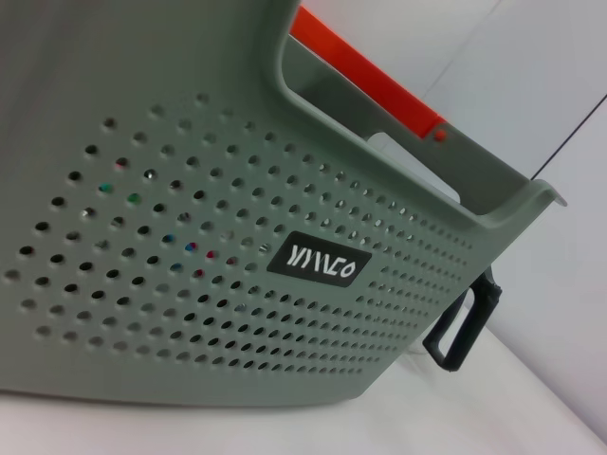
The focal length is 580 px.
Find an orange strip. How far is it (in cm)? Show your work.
Location: (310, 32)
Edges: (356, 84), (372, 64)
Size in the image = √((372 − 356)² + (84 − 64)²) = 26 px
Real size ≈ 2.1 cm
Distance = focal length × real size ÷ size in the image = 580 × 2.1 ÷ 26 = 46.8 cm
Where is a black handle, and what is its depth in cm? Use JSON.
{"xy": [487, 293], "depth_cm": 51.8}
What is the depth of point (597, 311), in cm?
84.8
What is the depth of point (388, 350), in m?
0.36
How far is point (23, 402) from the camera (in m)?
0.23
